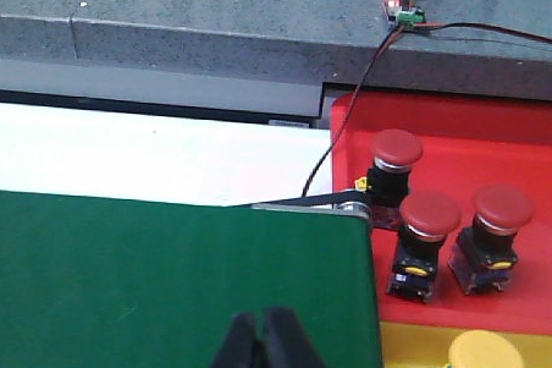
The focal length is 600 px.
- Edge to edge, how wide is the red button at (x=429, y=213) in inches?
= 1.4
